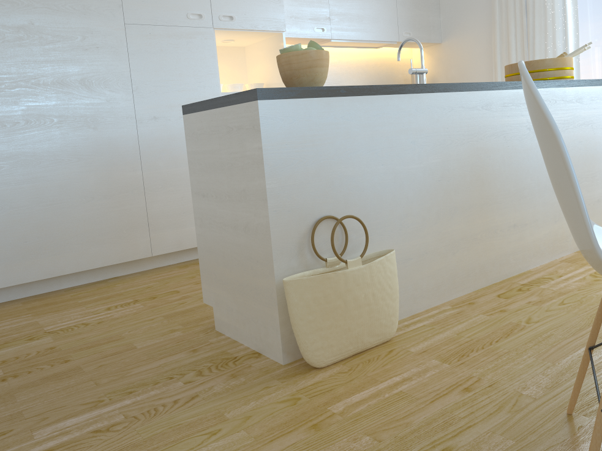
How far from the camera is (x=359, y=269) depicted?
189 centimetres

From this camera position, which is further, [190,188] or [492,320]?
[190,188]

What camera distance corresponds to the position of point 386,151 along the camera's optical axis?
2.12 meters

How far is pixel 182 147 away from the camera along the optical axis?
11.6 feet

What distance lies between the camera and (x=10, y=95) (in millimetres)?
2913

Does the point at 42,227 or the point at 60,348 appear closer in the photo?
the point at 60,348

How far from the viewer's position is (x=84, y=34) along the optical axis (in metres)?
3.10

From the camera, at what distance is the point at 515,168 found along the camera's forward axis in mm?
2642

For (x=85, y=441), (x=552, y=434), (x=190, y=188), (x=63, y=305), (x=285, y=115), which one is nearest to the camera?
(x=552, y=434)

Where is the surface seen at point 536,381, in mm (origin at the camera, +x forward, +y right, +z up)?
(1637, 696, -460)

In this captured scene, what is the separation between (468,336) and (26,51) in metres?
2.69

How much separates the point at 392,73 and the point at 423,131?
338 cm

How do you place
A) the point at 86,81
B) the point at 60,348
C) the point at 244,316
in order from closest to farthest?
the point at 244,316 → the point at 60,348 → the point at 86,81

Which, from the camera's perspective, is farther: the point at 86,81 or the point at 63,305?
the point at 86,81

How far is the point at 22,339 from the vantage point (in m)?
2.42

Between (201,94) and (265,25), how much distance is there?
0.73 metres

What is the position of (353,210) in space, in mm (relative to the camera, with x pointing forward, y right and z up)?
(2043, 196, 58)

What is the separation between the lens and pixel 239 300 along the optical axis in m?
2.10

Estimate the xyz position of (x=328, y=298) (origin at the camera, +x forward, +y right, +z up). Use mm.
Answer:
(1823, 92, -241)

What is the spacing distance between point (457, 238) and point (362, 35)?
2777 millimetres

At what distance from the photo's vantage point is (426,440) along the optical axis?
139cm

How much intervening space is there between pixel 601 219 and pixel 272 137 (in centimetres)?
233

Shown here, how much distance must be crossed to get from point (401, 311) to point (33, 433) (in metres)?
1.36
